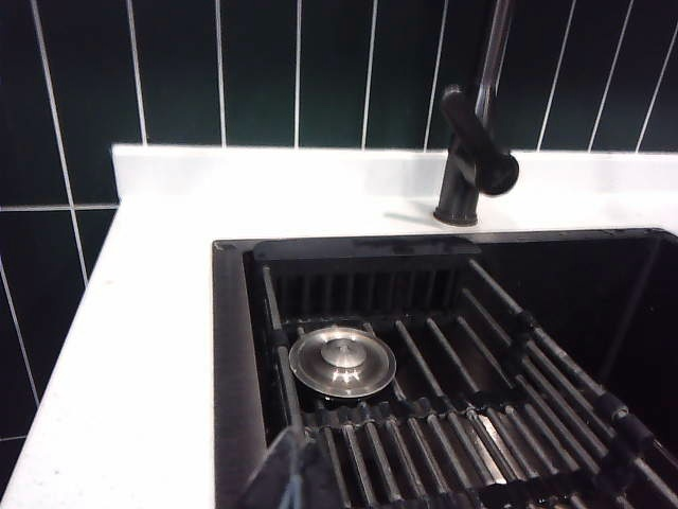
Measured from the camera, the spot at pixel (269,247) is 16.5 in away.
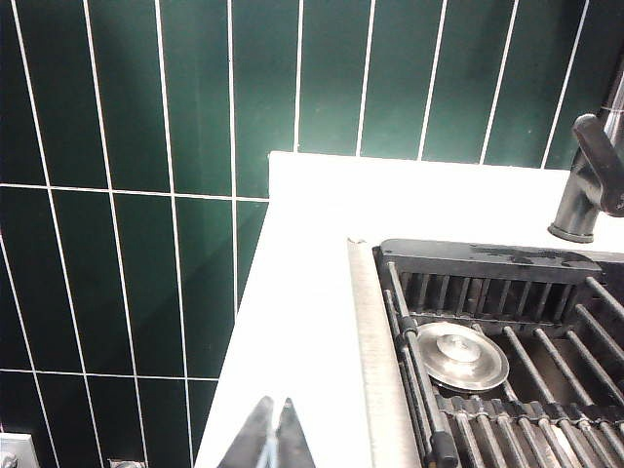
Measured from the camera, the spot at pixel (371,48) is 19.6 in away.
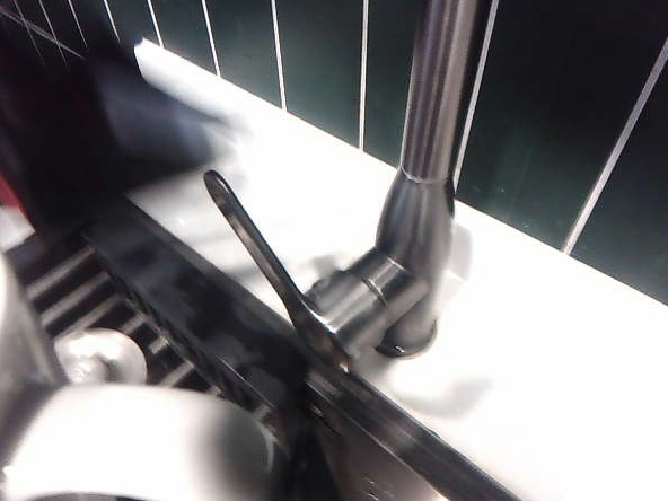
Measured from the camera, the spot at pixel (440,42) is 7.3 in away.
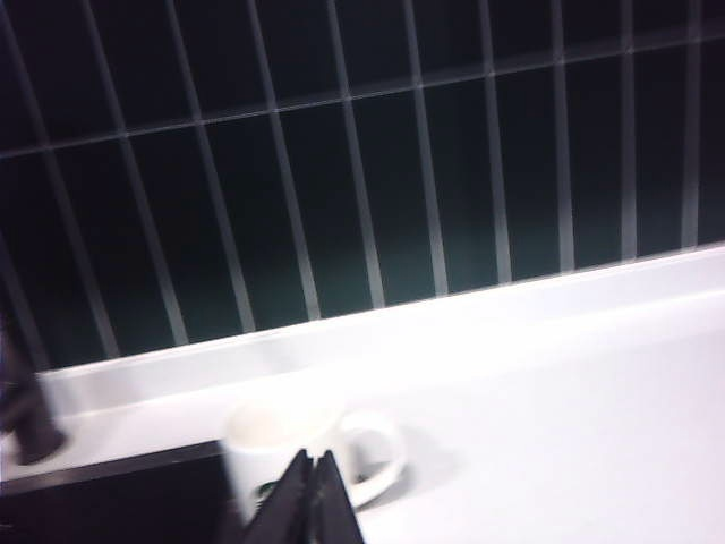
Measured from the camera, the spot at pixel (176,438) is 20.5 in away.
